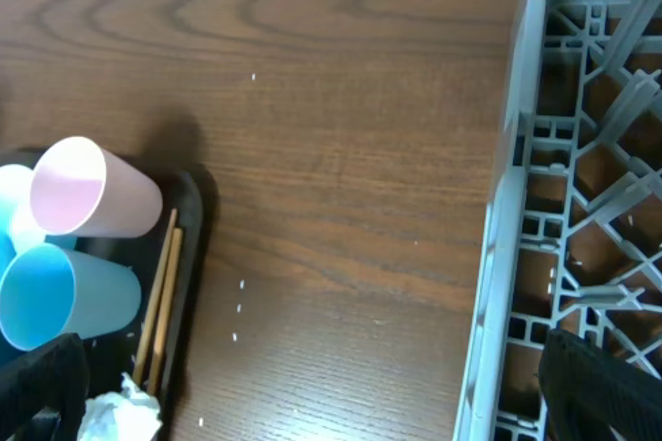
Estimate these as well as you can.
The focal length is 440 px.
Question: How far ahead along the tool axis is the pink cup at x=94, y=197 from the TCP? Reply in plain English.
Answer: Projected onto the approach axis, the distance from the fingertips to the pink cup at x=94, y=197 comes to 25.0 cm.

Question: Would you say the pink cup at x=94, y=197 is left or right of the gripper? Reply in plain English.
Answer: Compared with the jaws, the pink cup at x=94, y=197 is off to the left.

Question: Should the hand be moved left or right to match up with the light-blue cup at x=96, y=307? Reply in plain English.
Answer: With the gripper as reference, the light-blue cup at x=96, y=307 sits to the left.

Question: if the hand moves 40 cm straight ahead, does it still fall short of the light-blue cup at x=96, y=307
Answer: Nope.

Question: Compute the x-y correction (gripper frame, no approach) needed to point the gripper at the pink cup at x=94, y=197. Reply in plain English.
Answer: The in-plane displacement from the gripper axis to the pink cup at x=94, y=197 amounts to 18.0 cm left and 6.7 cm down.

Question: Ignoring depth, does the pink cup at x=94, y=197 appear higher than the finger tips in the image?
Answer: Yep.

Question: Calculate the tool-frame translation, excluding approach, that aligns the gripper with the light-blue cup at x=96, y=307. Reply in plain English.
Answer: To line the gripper up with the light-blue cup at x=96, y=307 in its own frame, it should move 16.8 cm left and 13.5 cm down.

